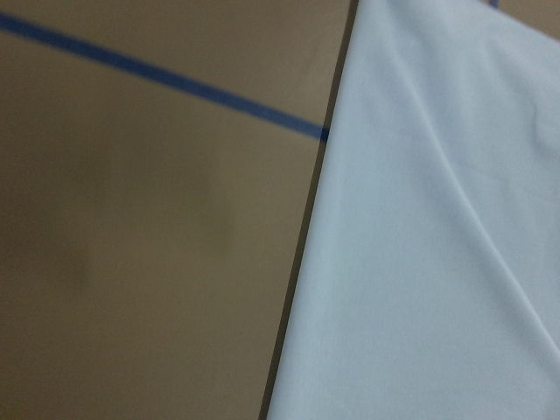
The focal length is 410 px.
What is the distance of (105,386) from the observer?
0.718ft

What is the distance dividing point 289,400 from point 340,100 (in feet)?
0.641

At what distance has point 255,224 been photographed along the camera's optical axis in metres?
0.250

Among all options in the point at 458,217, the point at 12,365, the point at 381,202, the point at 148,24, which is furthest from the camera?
the point at 458,217

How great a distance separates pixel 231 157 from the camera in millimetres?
248

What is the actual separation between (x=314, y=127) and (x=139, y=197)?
0.118 m

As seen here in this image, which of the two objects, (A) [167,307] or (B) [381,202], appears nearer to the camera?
(A) [167,307]

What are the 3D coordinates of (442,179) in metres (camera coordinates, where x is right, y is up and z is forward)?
(0.119, 0.024, 0.299)

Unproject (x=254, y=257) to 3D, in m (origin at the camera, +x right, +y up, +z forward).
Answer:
(-0.016, -0.028, 0.249)

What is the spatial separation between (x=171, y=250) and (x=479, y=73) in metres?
0.269

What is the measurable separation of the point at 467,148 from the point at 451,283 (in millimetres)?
103

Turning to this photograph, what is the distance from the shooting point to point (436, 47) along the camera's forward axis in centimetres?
30.3

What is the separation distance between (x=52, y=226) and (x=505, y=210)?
12.44 inches

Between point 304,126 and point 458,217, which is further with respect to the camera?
point 458,217

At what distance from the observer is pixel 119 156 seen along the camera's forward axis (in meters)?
0.226

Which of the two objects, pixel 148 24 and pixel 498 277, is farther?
pixel 498 277

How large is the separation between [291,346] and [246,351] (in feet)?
0.097

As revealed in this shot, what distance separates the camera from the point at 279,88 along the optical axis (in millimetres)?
261

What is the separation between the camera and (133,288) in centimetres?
22.6

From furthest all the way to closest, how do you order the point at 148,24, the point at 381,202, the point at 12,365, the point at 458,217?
the point at 458,217 > the point at 381,202 > the point at 148,24 > the point at 12,365

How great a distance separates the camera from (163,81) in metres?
0.236

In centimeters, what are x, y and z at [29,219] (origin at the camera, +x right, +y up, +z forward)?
(-13.0, -0.4, 21.0)

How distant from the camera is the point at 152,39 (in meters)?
0.236
